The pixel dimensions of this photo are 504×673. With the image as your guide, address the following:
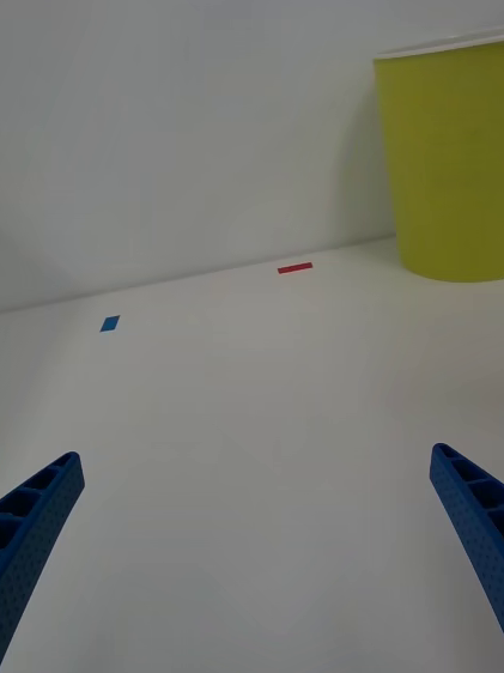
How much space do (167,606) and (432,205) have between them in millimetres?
421

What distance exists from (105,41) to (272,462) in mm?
484

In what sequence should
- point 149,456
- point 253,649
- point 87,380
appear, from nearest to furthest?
point 253,649, point 149,456, point 87,380

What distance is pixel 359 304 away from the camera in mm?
504

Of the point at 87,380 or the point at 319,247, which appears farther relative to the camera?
the point at 319,247

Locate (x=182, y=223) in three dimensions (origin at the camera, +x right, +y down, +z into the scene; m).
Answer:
(-0.093, -0.151, 0.628)

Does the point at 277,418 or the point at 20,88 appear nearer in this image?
the point at 277,418

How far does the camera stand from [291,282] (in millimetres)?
588

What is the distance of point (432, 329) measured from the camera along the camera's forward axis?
437 millimetres

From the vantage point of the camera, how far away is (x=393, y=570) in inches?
9.67

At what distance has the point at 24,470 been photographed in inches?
14.92

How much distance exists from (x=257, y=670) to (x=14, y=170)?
59.3cm

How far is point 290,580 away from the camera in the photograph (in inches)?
9.92

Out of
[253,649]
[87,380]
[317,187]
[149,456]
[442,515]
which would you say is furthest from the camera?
[317,187]

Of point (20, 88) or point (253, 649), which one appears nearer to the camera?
point (253, 649)

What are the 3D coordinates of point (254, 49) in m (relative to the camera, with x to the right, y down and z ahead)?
(0.003, -0.322, 0.519)

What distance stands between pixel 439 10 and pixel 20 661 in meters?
0.675

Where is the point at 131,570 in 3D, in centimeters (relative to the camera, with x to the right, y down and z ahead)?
(-7.1, 13.7, 27.7)

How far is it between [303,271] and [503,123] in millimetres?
277

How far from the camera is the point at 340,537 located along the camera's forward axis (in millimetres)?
269

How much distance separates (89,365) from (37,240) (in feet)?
0.774

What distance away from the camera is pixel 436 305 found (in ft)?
1.554

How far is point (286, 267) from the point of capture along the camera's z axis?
0.627 meters
